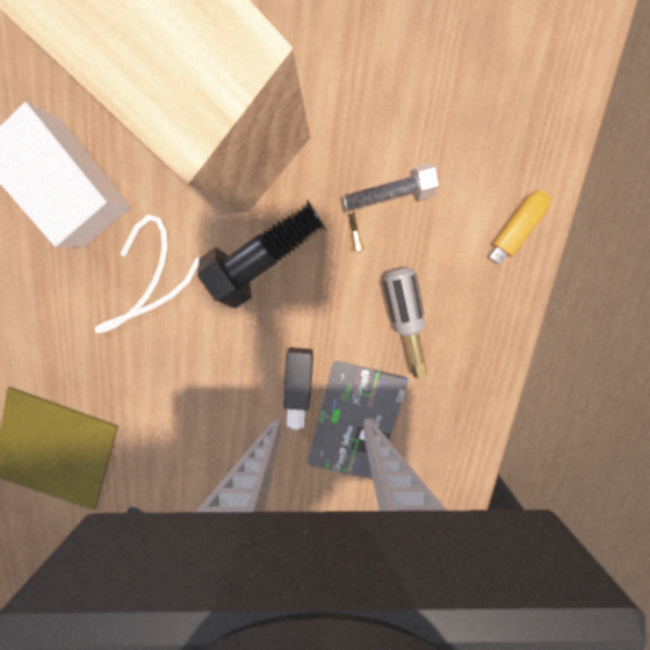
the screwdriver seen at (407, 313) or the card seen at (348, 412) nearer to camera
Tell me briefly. Should be the screwdriver.
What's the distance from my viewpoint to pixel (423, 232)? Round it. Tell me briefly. Roughly 19 centimetres.
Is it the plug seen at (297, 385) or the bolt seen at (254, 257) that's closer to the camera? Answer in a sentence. The bolt is nearer the lens.
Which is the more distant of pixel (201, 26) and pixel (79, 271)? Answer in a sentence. That's pixel (79, 271).
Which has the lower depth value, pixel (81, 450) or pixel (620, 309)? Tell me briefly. Pixel (81, 450), by the look of it.
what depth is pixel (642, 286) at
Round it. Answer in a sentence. It's roughly 112 centimetres from the lens.
